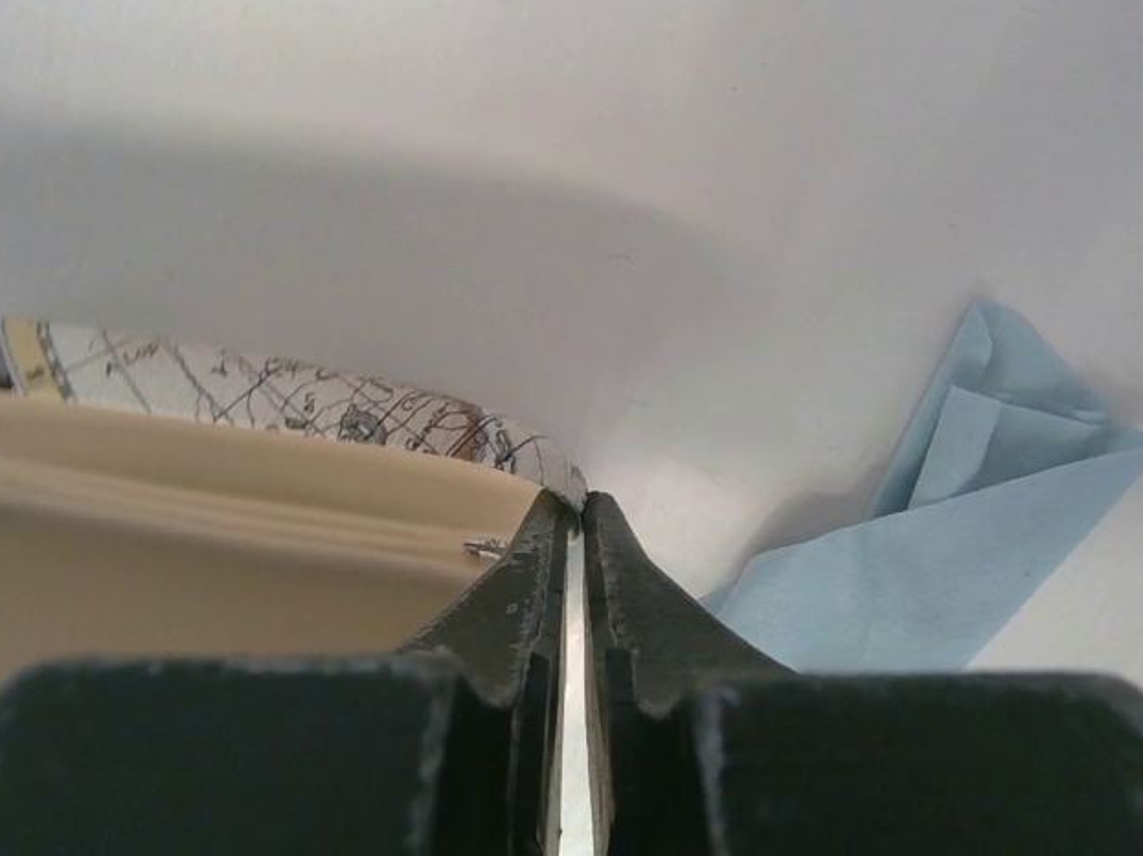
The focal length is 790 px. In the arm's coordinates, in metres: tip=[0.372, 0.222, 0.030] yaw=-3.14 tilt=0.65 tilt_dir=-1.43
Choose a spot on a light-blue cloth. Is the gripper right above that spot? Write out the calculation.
Light-blue cloth: at (890, 597)
Where the gripper would land: (586, 471)
Error right in the picture ≈ 0.061 m
Error up in the picture ≈ -0.019 m
Picture right, in the arm's axes = (cos(yaw), sin(yaw)) = (cos(-3.14), sin(-3.14)) = (-1.000, -0.002)
Picture up, in the arm's axes = (-sin(yaw), cos(yaw)) = (0.002, -1.000)
Move = error right · picture right + error up · picture up = 0.061 · (-1.000, -0.002) + (-0.019) · (0.002, -1.000) = (-0.061, 0.019) m
Target = tip + move = (0.372, 0.222) + (-0.061, 0.019) = (0.311, 0.241) m
Distance to move = √((-0.061)² + 0.019²) = 0.064 m
Lined up (within 0.02 m)? 0.064 ≥ 0.02, so no
